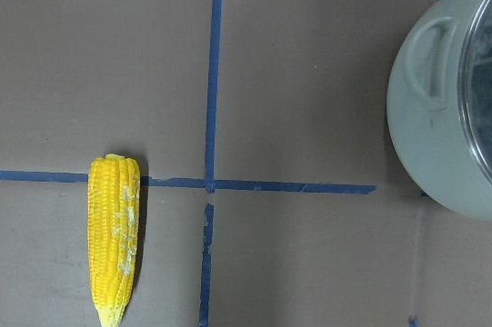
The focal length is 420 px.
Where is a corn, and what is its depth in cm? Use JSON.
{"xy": [115, 173], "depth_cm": 40.8}
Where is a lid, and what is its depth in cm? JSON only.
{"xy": [475, 89], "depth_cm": 33.6}
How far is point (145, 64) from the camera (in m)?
0.447
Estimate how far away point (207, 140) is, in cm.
45.6
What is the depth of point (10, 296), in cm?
45.7
